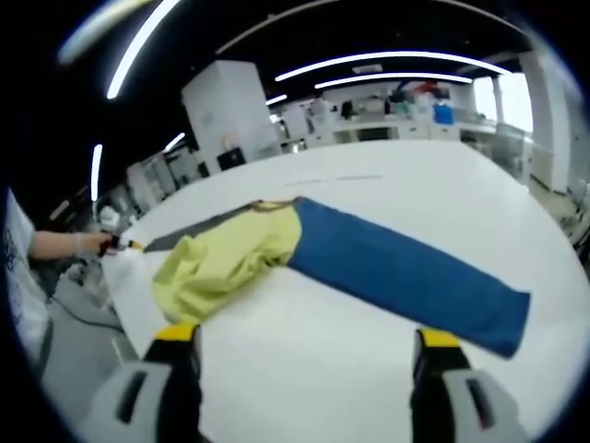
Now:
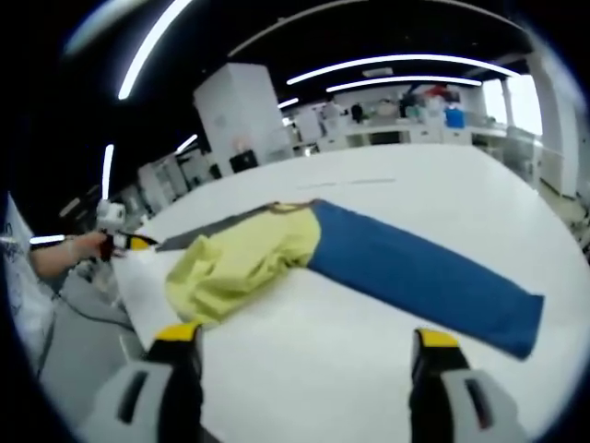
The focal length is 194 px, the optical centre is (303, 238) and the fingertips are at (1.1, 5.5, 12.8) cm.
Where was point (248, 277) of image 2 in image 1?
[229, 277]
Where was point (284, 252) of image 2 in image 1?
[264, 251]
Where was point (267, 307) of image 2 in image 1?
[247, 307]
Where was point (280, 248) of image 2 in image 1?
[261, 247]
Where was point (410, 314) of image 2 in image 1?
[392, 313]
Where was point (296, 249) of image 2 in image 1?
[276, 248]
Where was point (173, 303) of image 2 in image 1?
[160, 304]
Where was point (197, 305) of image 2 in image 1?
[182, 306]
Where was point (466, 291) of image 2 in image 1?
[450, 289]
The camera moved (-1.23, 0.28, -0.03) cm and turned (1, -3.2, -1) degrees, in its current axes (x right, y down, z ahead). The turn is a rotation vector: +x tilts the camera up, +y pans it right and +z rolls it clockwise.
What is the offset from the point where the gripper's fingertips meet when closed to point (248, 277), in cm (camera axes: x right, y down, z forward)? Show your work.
In image 1: (229, 277)
Lens distortion: small
Corrected for the turn = (229, 277) rotated by (-1, 3.2, 1) degrees = (240, 279)
Disparity in x = 240 - 248 = -8 px, too small to triangulate
Depth by eye: about 23.0 cm
Right of the camera: about -6.8 cm
Down from the camera: about 4.8 cm
Offset = (right, down, depth) - fingertips = (-6.8, 4.8, 23.0) - (1.1, 5.5, 12.8) = (-7.9, -0.7, 10.2) cm
Between the fingers? no
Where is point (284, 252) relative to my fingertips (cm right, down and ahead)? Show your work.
In image 1: (264, 251)
Lens distortion: small
Corrected for the turn = (264, 251) rotated by (-1, 3.2, 1) degrees = (275, 254)
Disparity in x = 275 - 284 = -9 px, too small to triangulate
Depth by eye: about 26.7 cm
Right of the camera = (x - centre x) * depth / focal length = (284 - 303) * 26.7 / 194 = -2.6 cm
Down from the camera = (y - centre y) * depth / focal length = (252 - 238) * 26.7 / 194 = 1.9 cm
Offset = (right, down, depth) - fingertips = (-2.6, 1.9, 26.7) - (1.1, 5.5, 12.8) = (-3.7, -3.6, 13.9) cm
Between the fingers? no
